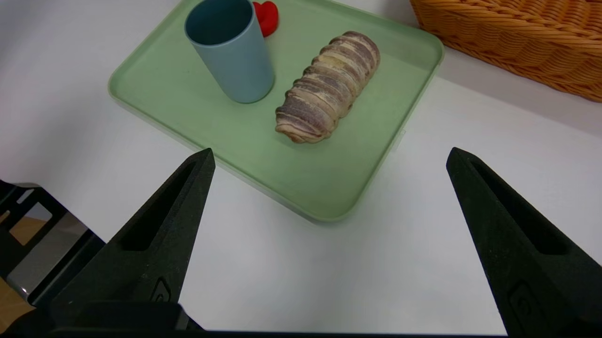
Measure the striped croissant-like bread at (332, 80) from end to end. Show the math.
Real span ≈ 14.7 cm
Edge pixels: (290, 138), (366, 36)
Span in the image = √((366 − 290)² + (138 − 36)²) = 127 px
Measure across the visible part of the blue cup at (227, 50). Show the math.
Real span ≈ 6.5 cm
Edge pixels: (202, 59), (263, 40)
Span in the image = √((263 − 202)² + (59 − 40)²) = 64 px
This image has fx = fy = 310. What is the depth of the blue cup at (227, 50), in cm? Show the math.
Distance = focal length × real span ÷ span in the image = 310 × 6.5 ÷ 64 = 31.5 cm
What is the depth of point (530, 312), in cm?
7.2
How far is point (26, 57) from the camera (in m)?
0.482
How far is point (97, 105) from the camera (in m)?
0.420
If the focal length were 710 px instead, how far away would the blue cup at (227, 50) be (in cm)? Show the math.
Distance = focal length × real span ÷ span in the image = 710 × 6.5 ÷ 64 = 72.1 cm
